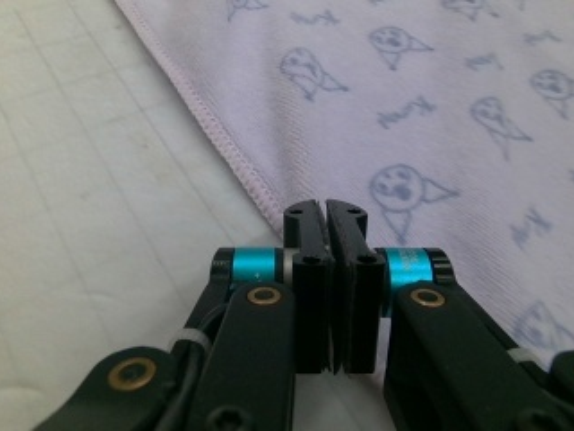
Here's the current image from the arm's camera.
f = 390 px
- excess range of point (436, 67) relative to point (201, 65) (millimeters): 24
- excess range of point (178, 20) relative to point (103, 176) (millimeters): 44
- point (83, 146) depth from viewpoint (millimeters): 124
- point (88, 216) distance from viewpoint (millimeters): 112
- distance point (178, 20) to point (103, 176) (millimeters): 83
